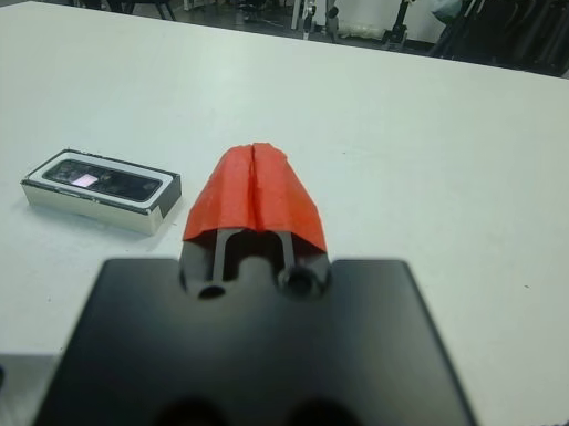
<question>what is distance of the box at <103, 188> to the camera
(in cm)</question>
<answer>About 24.1 centimeters</answer>
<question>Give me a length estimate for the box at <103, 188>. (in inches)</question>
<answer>About 4.3 inches</answer>
